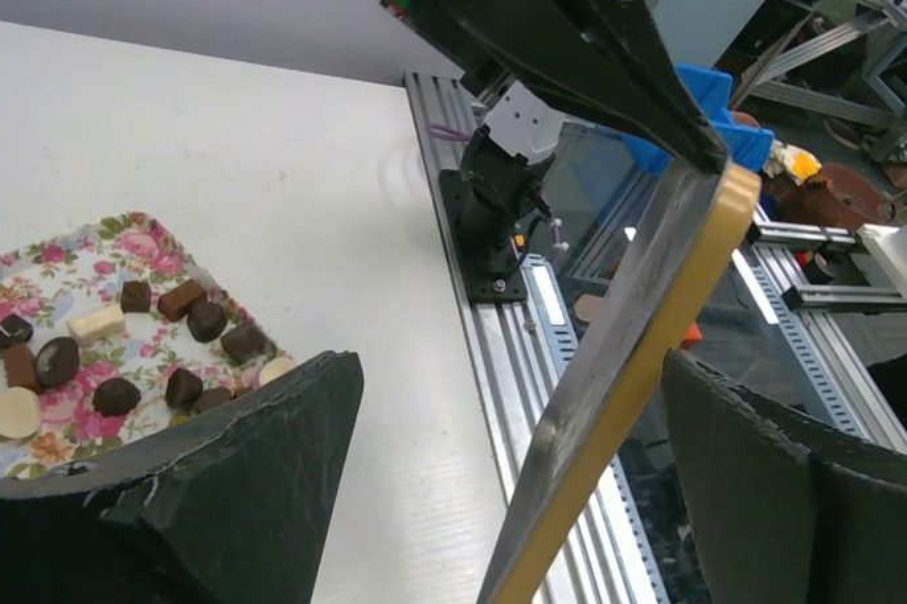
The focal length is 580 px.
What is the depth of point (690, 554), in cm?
52.7
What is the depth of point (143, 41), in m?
0.689
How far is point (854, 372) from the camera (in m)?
0.786
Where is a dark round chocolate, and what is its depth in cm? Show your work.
Pixel: (58, 356)
Opposite edges: (50, 340), (64, 383)
Size in the image = √((64 - 50)² + (383 - 340)²) = 45 px
Physical size ≈ 3.3 cm
Depth = focal length · physical size / size in the image = 580 · 3.3 / 45 = 42.5 cm
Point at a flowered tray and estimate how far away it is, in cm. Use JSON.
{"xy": [50, 280], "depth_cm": 45.9}
